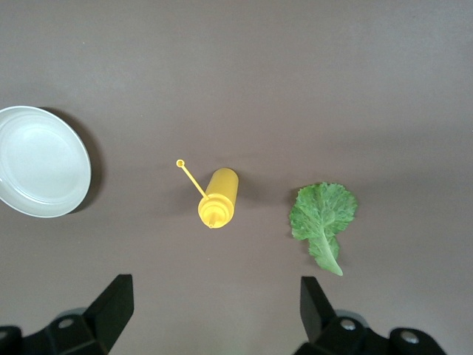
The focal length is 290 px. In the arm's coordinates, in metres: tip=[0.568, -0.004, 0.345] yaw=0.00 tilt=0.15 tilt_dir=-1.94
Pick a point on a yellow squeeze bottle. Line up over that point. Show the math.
Yellow squeeze bottle: at (219, 196)
Going straight down, the gripper lands at: (240, 163)
Gap right in the image ≈ -0.024 m
Gap up in the image ≈ -0.017 m
Image right, in the arm's axes = (cos(yaw), sin(yaw)) = (cos(0.00), sin(0.00)) = (1.000, 0.000)
Image up, in the arm's axes = (-sin(yaw), cos(yaw)) = (0.000, 1.000)
Move = gap right × image right + gap up × image up = -0.024 × (1.000, 0.000) + (-0.017) × (0.000, 1.000) = (-0.024, -0.017) m
New position = tip + move = (0.568, -0.004) + (-0.024, -0.017) = (0.544, -0.021) m
Length of the move = √((-0.024)² + (-0.017)²) = 0.029 m
Lined up already (within 0.02 m)? 0.029 ≥ 0.02, so no
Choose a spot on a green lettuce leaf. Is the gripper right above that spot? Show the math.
Green lettuce leaf: at (321, 218)
Going straight down, the gripper lands at: (240, 163)
Gap right in the image ≈ 0.141 m
Gap up in the image ≈ -0.094 m
Image right, in the arm's axes = (cos(yaw), sin(yaw)) = (cos(0.00), sin(0.00)) = (1.000, 0.000)
Image up, in the arm's axes = (-sin(yaw), cos(yaw)) = (0.000, 1.000)
Move = gap right × image right + gap up × image up = 0.141 × (1.000, 0.000) + (-0.094) × (0.000, 1.000) = (0.141, -0.094) m
New position = tip + move = (0.568, -0.004) + (0.141, -0.094) = (0.709, -0.098) m
Length of the move = √(0.141² + (-0.094)²) = 0.169 m
Lined up (within 0.02 m)? 0.169 ≥ 0.02, so no
